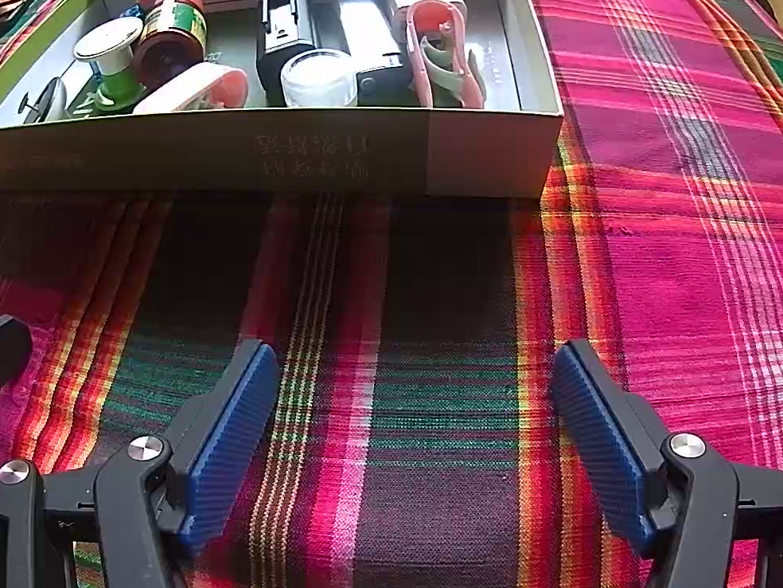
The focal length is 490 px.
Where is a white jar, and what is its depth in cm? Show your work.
Position in the image: (319, 78)
Opposite edges: (280, 78), (356, 78)
Apparent span = 356 - 280 = 76 px
Actual span: about 2.7 cm
Distance from the camera = focal length * actual span / apparent span = 490 * 2.7 / 76 = 17.4 cm
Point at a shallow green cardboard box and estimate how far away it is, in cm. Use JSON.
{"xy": [271, 156], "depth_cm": 14.3}
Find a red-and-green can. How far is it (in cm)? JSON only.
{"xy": [173, 29], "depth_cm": 17.5}
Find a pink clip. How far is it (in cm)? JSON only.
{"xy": [442, 60], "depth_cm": 17.4}
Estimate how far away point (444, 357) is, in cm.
12.5
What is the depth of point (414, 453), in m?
0.109
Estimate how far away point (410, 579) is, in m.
0.089
